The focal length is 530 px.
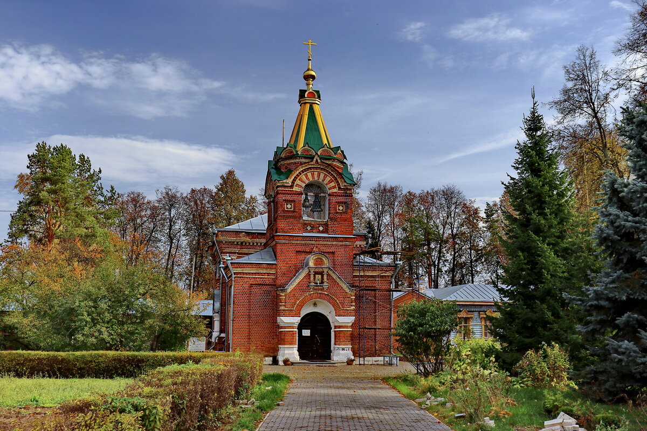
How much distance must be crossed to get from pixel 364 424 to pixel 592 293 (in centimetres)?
447

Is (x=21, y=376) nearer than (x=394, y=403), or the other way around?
(x=394, y=403)

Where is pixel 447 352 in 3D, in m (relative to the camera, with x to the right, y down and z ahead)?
(3.50, 3.88, 15.06)

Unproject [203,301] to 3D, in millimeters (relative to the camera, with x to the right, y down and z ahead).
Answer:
(-8271, 5966, 36750)

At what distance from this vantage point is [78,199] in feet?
116

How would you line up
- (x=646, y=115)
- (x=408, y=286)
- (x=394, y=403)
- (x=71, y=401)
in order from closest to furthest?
1. (x=71, y=401)
2. (x=646, y=115)
3. (x=394, y=403)
4. (x=408, y=286)

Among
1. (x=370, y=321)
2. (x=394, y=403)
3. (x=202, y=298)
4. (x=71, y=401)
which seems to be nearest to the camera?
(x=71, y=401)

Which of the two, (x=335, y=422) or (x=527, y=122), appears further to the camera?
(x=527, y=122)

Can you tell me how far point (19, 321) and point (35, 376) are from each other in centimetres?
415

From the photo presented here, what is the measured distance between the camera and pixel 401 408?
1132cm

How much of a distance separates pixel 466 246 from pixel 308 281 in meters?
22.7

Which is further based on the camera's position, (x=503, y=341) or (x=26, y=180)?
(x=26, y=180)

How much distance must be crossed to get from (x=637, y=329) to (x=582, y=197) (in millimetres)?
13117

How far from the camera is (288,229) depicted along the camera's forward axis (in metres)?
23.8

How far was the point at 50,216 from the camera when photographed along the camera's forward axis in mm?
34469

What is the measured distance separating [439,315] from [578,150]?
9.29 m

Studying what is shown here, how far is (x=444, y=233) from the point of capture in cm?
4284

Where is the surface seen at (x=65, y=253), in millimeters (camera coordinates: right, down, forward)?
(-14958, 2204, 30906)

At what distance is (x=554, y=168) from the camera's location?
14.9m

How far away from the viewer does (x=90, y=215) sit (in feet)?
116

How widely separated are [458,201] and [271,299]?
2459 centimetres

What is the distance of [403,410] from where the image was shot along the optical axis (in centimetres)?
1109

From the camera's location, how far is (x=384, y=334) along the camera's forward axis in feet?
80.0
